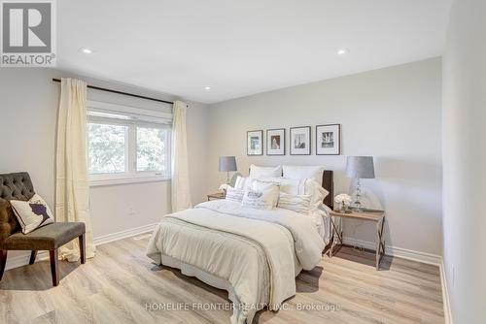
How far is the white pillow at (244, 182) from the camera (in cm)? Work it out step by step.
Endpoints: (236, 179), (255, 179)
Real size ≈ 29.5 cm
Apparent size = 255 − 236 = 19 px
Focal length ≈ 250 px
Distance from the camera = focal length × real size / apparent size = 250 × 29.5 / 19 = 388.2 cm
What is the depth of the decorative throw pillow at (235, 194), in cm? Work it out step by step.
Endpoints: (225, 192), (243, 196)
Real size ≈ 25.6 cm
Apparent size = √((243 − 225)² + (196 − 192)²) = 18 px
Distance from the camera = focal length × real size / apparent size = 250 × 25.6 / 18 = 355.6 cm
